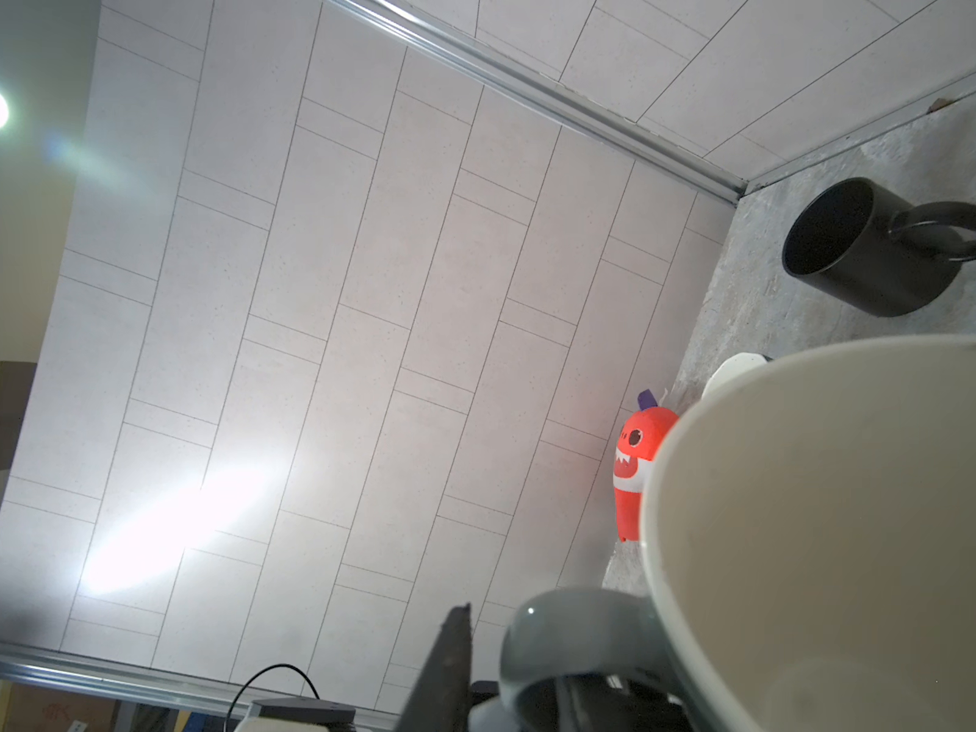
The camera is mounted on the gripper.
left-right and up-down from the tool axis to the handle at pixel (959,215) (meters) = 0.31 right / 0.06 up
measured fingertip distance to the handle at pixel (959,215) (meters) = 0.40
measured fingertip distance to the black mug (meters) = 0.40
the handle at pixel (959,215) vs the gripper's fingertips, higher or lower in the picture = higher
